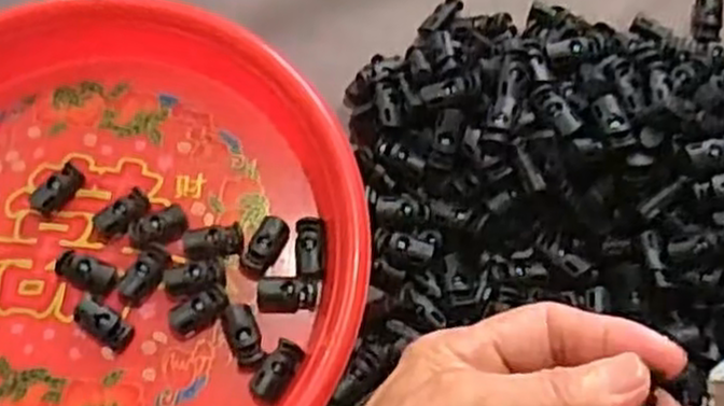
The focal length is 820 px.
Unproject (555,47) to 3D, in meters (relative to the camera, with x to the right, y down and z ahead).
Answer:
(0.092, -0.074, 0.389)

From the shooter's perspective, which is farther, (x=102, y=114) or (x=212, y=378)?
(x=102, y=114)

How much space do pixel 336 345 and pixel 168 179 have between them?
12.1 cm

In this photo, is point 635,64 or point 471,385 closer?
point 471,385

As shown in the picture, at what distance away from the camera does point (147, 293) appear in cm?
36.9

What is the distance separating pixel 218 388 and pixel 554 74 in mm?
209

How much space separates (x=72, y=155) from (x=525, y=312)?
24.3 cm

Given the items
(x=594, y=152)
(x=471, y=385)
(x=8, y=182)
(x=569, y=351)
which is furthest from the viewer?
(x=8, y=182)

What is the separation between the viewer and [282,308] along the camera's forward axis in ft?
1.22

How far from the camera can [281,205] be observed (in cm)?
39.1

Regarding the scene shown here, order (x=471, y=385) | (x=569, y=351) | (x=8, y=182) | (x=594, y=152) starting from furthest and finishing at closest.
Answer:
(x=8, y=182) > (x=594, y=152) > (x=569, y=351) > (x=471, y=385)

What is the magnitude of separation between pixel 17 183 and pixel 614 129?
281mm

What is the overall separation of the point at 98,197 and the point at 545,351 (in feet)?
0.76

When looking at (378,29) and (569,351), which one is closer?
(569,351)

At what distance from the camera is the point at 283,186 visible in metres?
0.39

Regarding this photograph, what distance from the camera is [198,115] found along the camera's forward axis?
0.41 metres

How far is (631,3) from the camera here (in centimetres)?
43.0

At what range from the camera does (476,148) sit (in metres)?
0.36

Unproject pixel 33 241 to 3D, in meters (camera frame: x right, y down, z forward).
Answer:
(-0.154, 0.018, 0.381)

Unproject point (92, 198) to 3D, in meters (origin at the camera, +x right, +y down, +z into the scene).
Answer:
(-0.130, -0.002, 0.390)

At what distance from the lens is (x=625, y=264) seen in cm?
35.7

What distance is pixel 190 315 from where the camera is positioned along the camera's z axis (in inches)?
14.25

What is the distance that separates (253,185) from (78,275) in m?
0.09
